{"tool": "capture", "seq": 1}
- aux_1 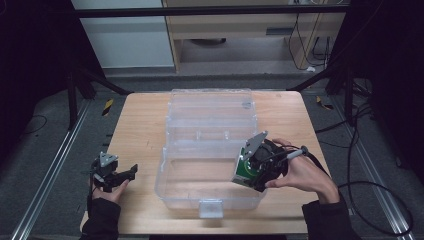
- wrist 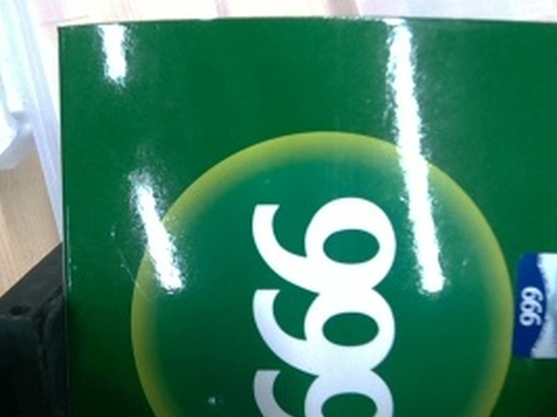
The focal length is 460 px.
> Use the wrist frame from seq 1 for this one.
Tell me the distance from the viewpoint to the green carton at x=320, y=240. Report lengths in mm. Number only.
67
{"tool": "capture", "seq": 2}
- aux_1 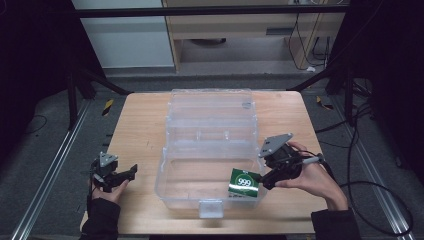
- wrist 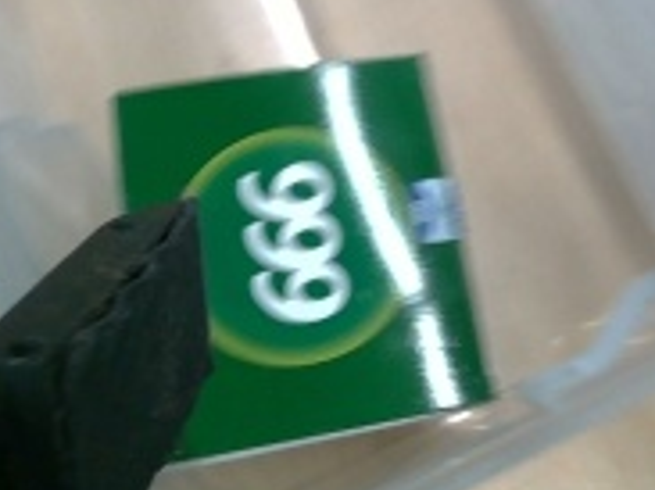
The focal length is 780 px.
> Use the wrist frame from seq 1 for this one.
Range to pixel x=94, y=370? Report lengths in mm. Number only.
69
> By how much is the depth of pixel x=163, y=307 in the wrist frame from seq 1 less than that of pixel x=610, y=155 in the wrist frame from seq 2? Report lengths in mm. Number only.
207
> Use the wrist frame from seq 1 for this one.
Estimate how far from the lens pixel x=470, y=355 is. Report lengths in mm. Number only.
70
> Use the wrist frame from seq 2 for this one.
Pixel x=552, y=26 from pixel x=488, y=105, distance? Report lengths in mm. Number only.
44
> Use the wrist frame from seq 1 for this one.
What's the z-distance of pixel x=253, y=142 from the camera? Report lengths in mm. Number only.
66
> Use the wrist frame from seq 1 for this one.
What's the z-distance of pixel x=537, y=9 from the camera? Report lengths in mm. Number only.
327
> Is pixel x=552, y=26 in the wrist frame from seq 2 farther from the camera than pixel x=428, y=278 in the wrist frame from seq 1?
Yes
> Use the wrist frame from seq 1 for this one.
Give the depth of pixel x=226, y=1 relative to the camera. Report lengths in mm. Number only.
280
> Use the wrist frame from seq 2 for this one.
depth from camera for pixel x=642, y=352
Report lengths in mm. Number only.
256
